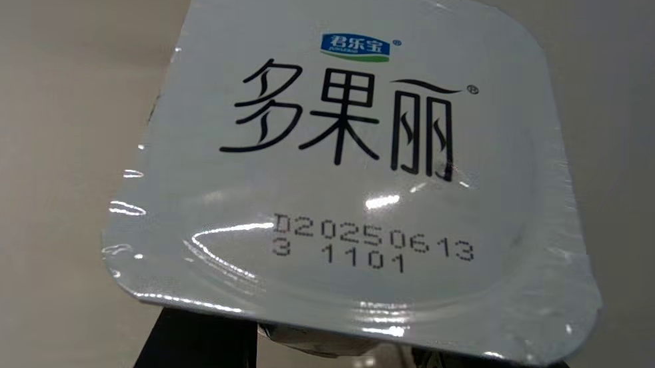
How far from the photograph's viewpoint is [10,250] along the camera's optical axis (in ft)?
0.922

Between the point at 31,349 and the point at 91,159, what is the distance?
0.493 feet

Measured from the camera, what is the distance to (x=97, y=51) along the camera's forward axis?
1.342 feet

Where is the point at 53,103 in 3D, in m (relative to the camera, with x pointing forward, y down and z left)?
(0.364, -0.072, 0.243)

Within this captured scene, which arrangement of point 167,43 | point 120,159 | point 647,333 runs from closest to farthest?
point 647,333, point 120,159, point 167,43

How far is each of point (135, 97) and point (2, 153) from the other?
11.6cm

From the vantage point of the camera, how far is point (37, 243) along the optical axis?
0.287m

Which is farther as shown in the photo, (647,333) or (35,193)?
(35,193)

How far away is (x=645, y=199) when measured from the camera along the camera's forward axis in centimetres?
28.8

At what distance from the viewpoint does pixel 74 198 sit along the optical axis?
31.1 centimetres

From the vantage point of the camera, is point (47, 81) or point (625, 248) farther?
point (47, 81)

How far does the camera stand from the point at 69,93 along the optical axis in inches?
14.70

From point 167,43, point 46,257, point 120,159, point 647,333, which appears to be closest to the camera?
point 647,333

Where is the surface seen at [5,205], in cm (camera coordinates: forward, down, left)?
(30.1, 1.5, 24.2)

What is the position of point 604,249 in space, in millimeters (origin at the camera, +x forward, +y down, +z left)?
(269, 39, -164)

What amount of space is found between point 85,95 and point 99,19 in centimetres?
11.3

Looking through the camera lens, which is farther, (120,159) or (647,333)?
(120,159)

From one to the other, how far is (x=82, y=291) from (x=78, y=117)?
0.542ft

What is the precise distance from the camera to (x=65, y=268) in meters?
0.279

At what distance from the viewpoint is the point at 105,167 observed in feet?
1.085

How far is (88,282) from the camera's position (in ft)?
0.903

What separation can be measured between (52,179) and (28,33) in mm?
197
